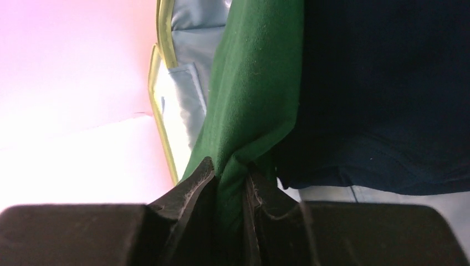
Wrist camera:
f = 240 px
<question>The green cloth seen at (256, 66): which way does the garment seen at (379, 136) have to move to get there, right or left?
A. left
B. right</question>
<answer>A</answer>
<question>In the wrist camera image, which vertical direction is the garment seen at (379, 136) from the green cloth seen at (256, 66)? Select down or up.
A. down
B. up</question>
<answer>A</answer>
